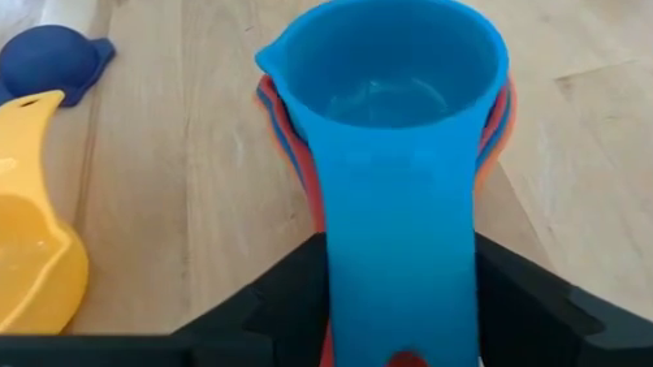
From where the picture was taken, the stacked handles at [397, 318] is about 85mm away.
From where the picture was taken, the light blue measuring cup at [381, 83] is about 140mm away.
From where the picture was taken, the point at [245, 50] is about 241mm away.
